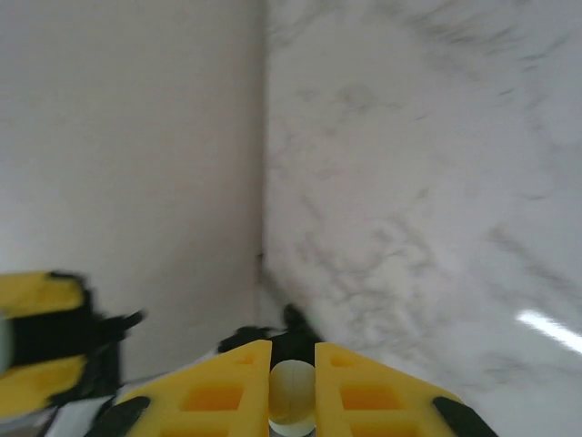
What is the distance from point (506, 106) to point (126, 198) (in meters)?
0.677

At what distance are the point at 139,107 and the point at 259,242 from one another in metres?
0.394

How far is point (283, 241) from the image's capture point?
71.0cm

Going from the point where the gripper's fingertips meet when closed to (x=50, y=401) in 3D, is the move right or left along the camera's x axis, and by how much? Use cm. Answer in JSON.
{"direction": "left", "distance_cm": 15.1}

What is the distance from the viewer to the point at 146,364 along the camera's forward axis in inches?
33.52

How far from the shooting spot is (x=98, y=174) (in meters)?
0.692

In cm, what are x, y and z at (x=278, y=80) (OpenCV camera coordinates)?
(-2.3, -25.8, 65.6)

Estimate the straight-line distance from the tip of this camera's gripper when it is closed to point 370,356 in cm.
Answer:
39.7

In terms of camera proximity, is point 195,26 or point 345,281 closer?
point 345,281

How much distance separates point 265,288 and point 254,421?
795 mm

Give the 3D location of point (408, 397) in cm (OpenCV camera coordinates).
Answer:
(2.1, 3.2, 6.4)

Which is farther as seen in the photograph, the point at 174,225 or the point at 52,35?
the point at 174,225

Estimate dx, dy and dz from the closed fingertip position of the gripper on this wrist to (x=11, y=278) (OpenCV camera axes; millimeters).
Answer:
(-177, 0, 131)

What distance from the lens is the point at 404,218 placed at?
37.2 centimetres

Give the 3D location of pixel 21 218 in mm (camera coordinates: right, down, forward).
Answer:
(-498, -6, 657)

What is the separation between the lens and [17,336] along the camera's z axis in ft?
0.723

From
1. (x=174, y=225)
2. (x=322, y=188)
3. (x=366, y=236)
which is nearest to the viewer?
(x=366, y=236)

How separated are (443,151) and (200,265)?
0.643m

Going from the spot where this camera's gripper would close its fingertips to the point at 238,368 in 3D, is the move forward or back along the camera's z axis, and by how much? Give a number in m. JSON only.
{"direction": "back", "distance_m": 0.019}

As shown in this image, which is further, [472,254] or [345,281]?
[345,281]

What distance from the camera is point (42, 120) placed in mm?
631

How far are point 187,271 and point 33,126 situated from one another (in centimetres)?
40.9

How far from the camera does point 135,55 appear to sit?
0.666 metres

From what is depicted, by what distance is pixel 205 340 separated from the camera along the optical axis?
89.6cm

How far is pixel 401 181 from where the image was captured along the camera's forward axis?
1.214 feet

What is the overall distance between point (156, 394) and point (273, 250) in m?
0.713

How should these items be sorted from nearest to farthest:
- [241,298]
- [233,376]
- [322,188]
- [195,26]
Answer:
1. [233,376]
2. [322,188]
3. [195,26]
4. [241,298]
